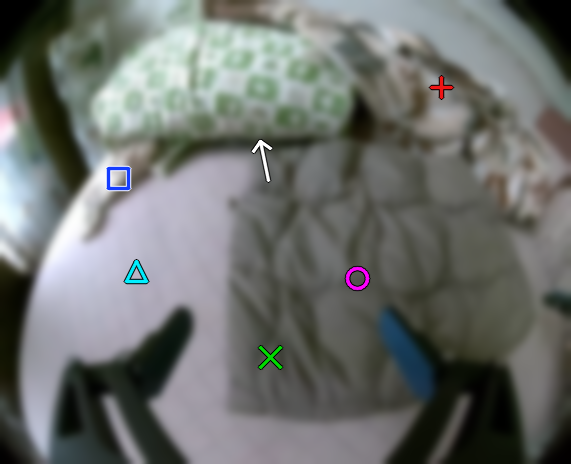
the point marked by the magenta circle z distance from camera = 7 inches
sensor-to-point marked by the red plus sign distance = 12 inches
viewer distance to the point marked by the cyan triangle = 10 inches
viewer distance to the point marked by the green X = 6 inches
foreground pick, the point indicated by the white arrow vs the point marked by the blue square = the point marked by the blue square
